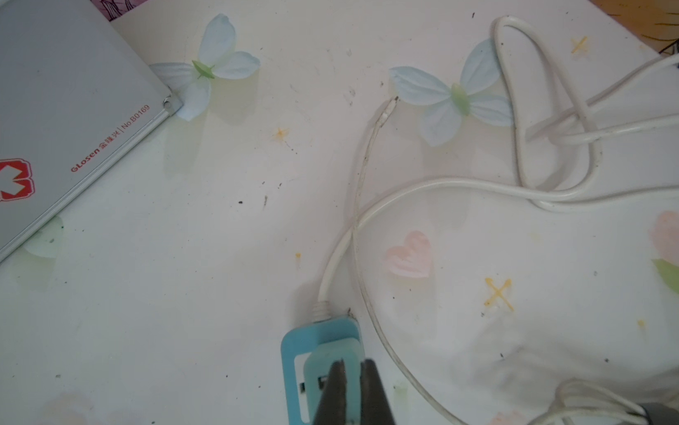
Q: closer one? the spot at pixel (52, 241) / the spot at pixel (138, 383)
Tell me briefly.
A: The spot at pixel (138, 383) is the nearer one.
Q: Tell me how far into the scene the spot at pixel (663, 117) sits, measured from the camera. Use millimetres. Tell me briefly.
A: Its depth is about 203 millimeters.
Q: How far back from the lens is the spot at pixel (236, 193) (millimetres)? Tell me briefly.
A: I'd estimate 236 millimeters.
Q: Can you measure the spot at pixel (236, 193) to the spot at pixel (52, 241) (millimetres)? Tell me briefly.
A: Straight line: 154 millimeters.
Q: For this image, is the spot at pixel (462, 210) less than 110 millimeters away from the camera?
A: no
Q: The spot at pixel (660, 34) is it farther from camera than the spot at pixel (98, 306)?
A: yes
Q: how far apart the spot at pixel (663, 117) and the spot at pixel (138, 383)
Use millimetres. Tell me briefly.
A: They're about 435 millimeters apart.
